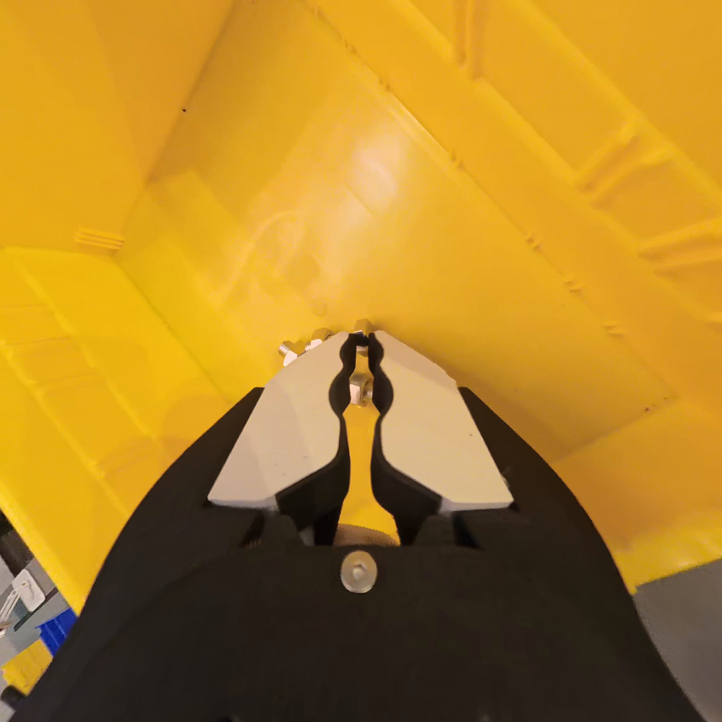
<question>quick q: the bin near [488, 242] farther from cam than point [58, 243]?
(A) No
(B) Yes</question>
<answer>A</answer>
<question>Now determine: point [622, 610] or point [283, 80], which is farther from the camera?
(A) point [622, 610]
(B) point [283, 80]</question>
<answer>B</answer>
<question>Point [186, 528] vs point [508, 365], which is nearer the lens?
(A) point [186, 528]
(B) point [508, 365]</question>
<answer>A</answer>
